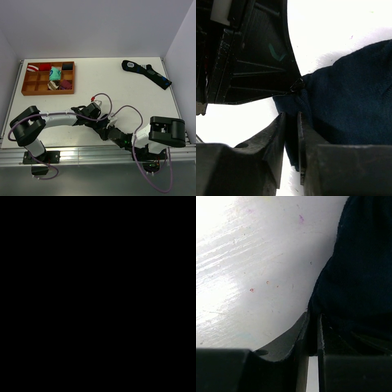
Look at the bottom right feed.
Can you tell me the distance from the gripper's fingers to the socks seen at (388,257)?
Approx. 7.0 cm.
